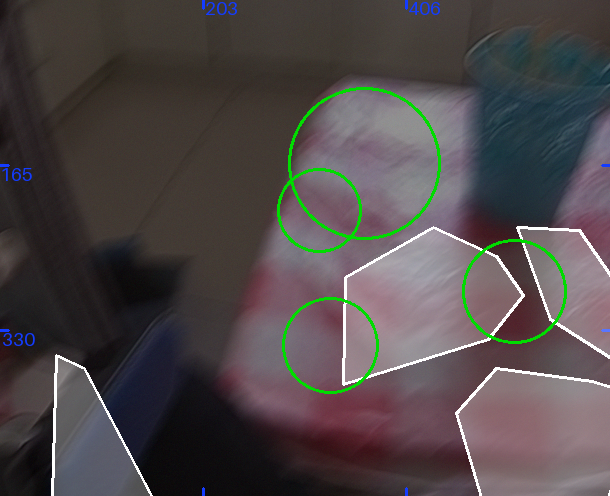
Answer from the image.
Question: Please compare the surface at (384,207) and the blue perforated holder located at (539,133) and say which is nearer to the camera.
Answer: The blue perforated holder located at (539,133)

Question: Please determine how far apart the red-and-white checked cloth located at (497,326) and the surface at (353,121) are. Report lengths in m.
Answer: About 0.331 metres

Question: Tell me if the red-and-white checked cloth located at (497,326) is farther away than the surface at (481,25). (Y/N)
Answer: N

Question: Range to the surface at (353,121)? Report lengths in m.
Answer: About 0.657 metres

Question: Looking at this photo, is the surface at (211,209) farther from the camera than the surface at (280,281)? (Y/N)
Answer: Y

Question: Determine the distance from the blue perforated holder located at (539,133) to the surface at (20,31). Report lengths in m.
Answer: About 0.468 metres

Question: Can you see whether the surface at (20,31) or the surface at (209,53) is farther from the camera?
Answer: The surface at (209,53)

